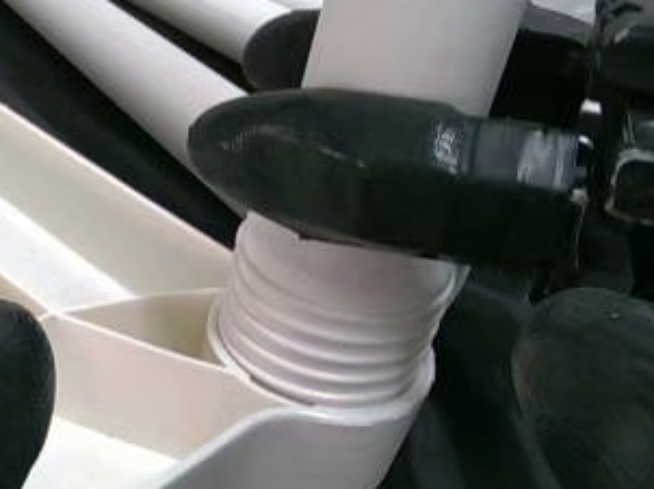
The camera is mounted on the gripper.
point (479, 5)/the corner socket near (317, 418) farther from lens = the corner socket near (317, 418)
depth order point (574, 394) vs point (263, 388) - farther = point (263, 388)
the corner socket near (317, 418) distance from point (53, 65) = 22.8 centimeters
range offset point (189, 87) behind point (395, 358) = 9.6 centimeters
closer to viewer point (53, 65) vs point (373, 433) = point (373, 433)
